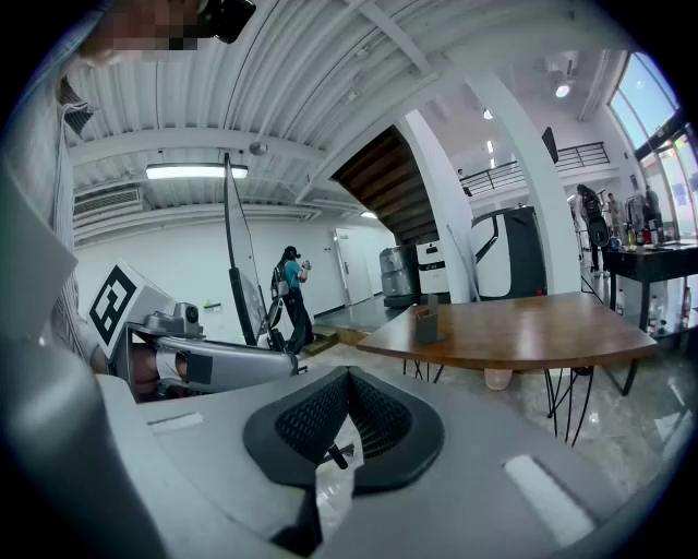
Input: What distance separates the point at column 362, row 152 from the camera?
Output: 2.04 m
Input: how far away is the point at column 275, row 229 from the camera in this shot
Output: 3.19 m
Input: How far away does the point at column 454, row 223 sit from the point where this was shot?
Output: 1.59 m
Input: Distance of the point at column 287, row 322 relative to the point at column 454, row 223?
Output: 3.15 m
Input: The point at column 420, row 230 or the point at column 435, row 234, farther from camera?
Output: the point at column 420, row 230
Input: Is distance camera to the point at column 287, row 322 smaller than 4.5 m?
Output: yep
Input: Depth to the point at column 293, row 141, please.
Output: 1.74 m
